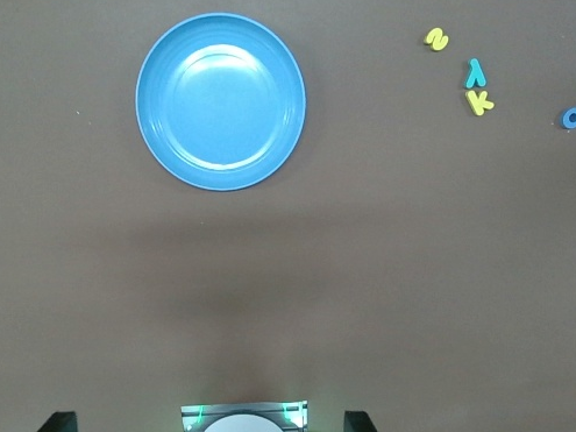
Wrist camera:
the blue plate breadth ... 20 cm
the blue plate camera distance ... 53 cm
